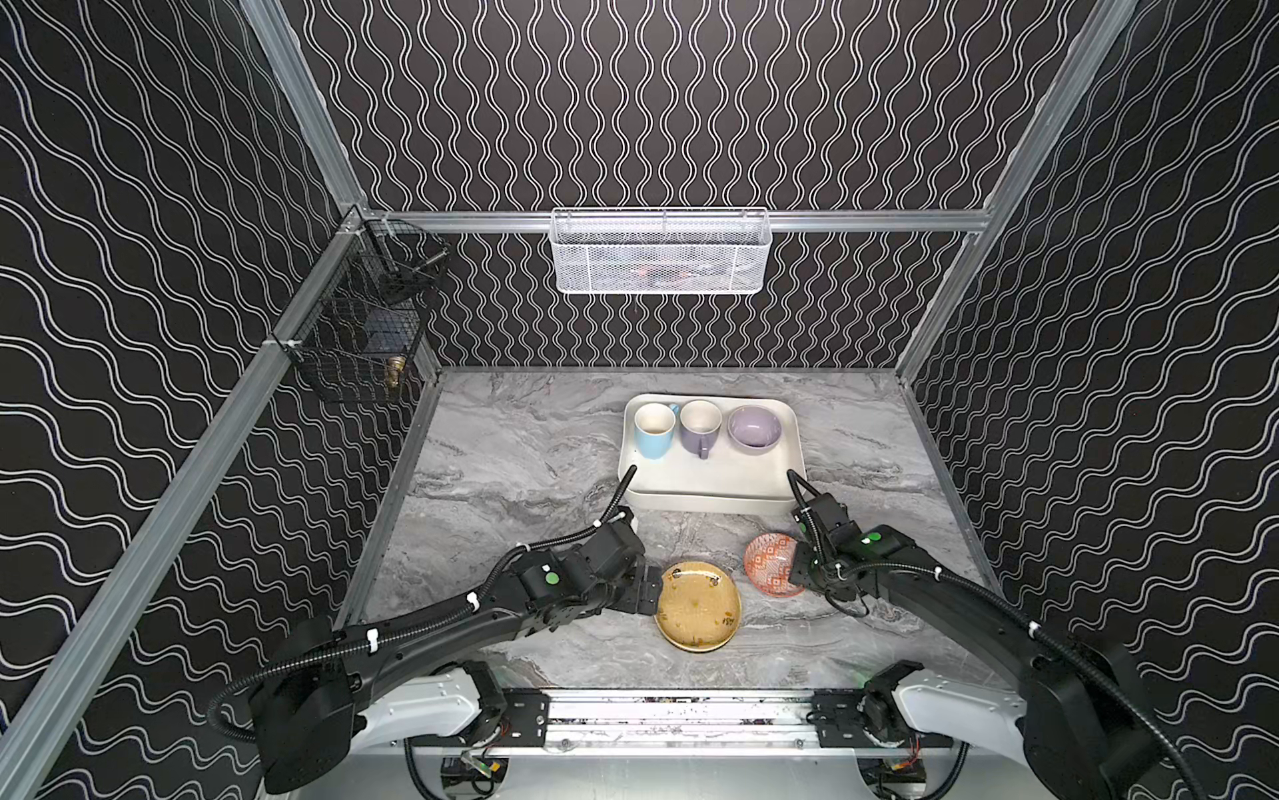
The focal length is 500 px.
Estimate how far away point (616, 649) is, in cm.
82.7
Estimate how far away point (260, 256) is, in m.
0.716
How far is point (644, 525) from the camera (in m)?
0.973
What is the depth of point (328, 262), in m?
0.838
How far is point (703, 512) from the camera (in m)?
0.980
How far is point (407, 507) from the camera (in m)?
0.993
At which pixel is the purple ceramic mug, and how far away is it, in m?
(701, 419), 1.084 m
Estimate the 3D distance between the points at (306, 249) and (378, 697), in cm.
71.7
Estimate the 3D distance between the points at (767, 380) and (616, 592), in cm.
70.8
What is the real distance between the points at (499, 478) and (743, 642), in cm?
56.8
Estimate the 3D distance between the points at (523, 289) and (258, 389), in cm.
55.6
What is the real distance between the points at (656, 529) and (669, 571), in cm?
11.2
